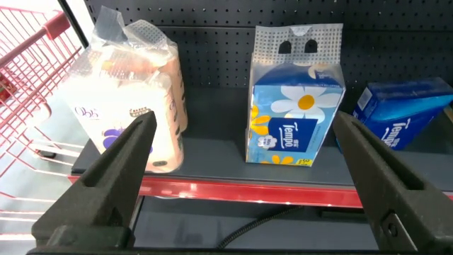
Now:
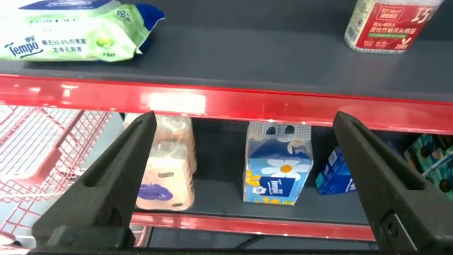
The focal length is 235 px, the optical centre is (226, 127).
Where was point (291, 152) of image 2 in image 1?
[313, 77]
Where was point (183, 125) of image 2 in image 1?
[166, 55]
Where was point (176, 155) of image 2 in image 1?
[154, 82]
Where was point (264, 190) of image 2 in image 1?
[274, 141]
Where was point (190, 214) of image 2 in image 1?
[177, 177]
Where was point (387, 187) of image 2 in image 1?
on the gripper
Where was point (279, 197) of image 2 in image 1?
[294, 154]
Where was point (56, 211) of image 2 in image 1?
on the gripper
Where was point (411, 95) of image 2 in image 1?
out of view
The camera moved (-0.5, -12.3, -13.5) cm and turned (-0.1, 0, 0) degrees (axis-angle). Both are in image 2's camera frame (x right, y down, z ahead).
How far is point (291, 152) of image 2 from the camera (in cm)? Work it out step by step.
Same point in image 1: (313, 77)
Lens distortion: small
With the camera's turn undone = (313, 77) rotated by (0.1, 0, 0) degrees = (313, 77)
Shift in y = 77 - 152 = -75 px
Pixels from centre = 77 - 127 = -50 px
Depth = (focal length * move down - pixels from centre * move ahead) / shift = (235 * (-12.3) - (-50) * (-13.5)) / (-75) = (-2890.5 - 675) / (-75) = -3565.5 / (-75) = 47.5 cm
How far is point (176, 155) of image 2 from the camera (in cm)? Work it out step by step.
Same point in image 1: (154, 82)
Lens distortion: small
With the camera's turn undone = (154, 82) rotated by (0.1, 0, 0) degrees = (154, 82)
Shift in y = 82 - 155 = -73 px
Pixels from centre = 82 - 127 = -45 px
Depth = (focal length * move down - pixels from centre * move ahead) / shift = (235 * (-12.3) - (-45) * (-13.5)) / (-73) = (-2890.5 - 607.5) / (-73) = -3498 / (-73) = 47.9 cm
